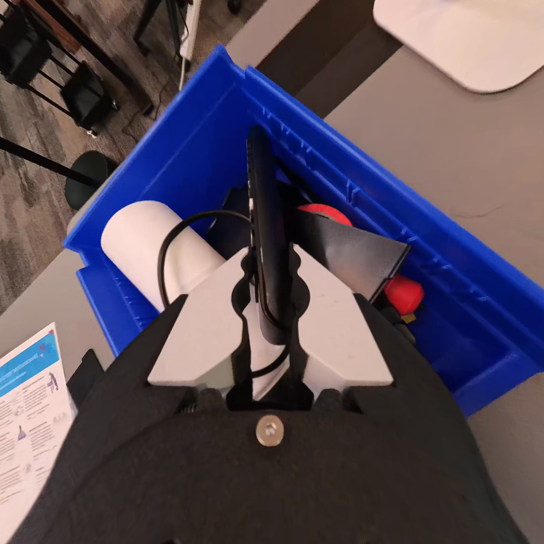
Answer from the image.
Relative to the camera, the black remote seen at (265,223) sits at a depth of 5.6 inches.
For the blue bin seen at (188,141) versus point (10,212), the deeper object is point (10,212).
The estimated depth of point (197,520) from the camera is 1.5 inches.
